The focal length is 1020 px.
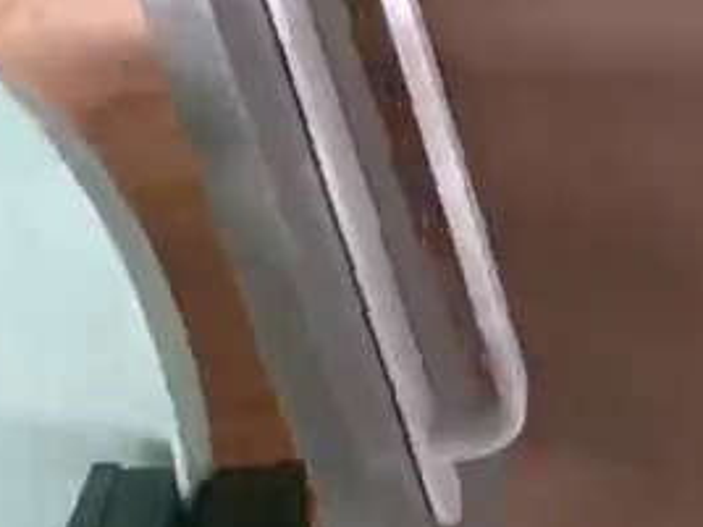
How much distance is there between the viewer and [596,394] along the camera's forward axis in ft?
1.843

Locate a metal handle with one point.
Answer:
[400,161]

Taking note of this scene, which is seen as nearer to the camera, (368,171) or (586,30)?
(368,171)

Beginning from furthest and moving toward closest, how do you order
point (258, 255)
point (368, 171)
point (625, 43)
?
point (625, 43) > point (368, 171) > point (258, 255)

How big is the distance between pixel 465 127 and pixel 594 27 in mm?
79

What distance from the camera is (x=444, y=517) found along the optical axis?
0.990ft

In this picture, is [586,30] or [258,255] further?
[586,30]

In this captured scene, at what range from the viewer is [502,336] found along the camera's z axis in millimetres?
284

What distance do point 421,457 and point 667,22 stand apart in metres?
0.291

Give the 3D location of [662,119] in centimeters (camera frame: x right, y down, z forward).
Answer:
(15.0, -7.1, 50.4)

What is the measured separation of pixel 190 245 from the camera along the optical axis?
38.3 centimetres

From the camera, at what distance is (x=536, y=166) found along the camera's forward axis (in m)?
0.523

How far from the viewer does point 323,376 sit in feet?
0.798

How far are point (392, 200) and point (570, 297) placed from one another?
259mm

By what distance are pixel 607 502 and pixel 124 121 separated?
35.9 centimetres

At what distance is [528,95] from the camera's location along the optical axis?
0.511 metres

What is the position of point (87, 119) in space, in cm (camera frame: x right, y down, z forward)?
(-10.0, -5.5, 37.4)

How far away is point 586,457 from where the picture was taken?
57.6cm
